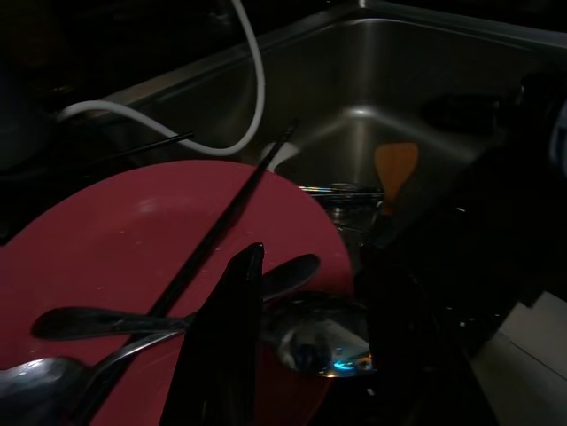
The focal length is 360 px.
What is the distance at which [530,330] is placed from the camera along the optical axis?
19.8cm

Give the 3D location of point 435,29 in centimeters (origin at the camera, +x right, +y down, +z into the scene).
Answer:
(23.9, -28.7, 54.2)

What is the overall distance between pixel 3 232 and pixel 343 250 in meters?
0.24

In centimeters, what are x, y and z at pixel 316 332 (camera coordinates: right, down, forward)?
(1.5, 5.3, 15.6)

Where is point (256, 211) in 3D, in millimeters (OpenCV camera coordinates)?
(-18, -1, 236)

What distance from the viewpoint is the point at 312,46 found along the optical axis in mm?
569

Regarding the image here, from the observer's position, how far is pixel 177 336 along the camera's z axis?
0.19 metres

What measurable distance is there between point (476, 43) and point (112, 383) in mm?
604

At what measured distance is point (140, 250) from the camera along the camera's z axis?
23.9 cm

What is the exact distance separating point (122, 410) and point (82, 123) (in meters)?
0.31

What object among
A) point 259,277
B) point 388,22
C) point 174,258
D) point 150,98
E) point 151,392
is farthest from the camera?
point 388,22

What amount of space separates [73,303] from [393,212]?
44.8cm

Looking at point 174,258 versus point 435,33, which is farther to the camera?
point 435,33

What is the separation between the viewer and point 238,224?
0.777 feet

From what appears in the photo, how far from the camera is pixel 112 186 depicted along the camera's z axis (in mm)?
258

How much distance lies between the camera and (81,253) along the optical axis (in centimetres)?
23.7

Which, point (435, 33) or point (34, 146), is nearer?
point (34, 146)

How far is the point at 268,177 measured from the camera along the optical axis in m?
0.25

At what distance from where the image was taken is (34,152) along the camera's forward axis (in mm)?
321

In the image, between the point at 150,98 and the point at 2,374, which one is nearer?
the point at 2,374

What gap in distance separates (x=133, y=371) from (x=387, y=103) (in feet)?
2.03

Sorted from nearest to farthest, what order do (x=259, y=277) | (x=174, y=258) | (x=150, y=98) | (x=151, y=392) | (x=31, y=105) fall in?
(x=259, y=277)
(x=151, y=392)
(x=174, y=258)
(x=31, y=105)
(x=150, y=98)

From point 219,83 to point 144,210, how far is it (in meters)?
0.30
